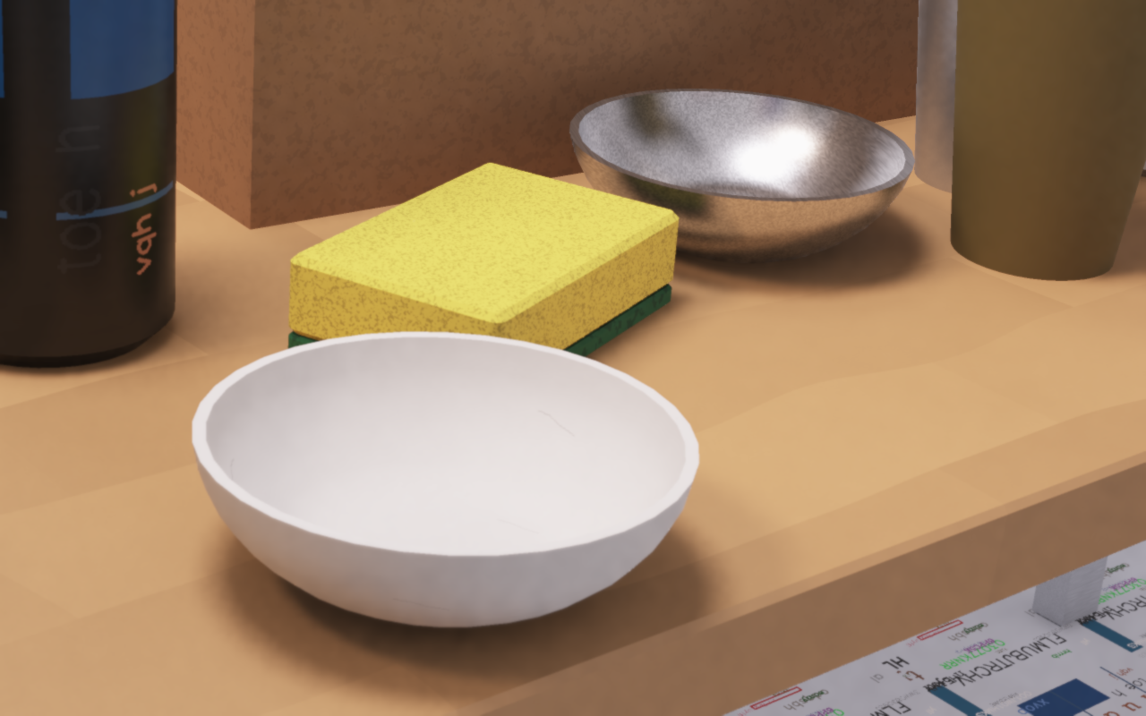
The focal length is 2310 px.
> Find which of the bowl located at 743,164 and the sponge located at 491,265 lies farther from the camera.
Looks like the bowl.
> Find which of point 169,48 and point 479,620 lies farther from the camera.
Looks like point 169,48.
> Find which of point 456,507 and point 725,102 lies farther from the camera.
Looks like point 725,102.
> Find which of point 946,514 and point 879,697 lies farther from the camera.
Looks like point 879,697.
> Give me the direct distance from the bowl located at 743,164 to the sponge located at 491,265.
My estimate is 0.176 meters.
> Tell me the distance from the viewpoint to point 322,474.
About 0.555 meters from the camera.
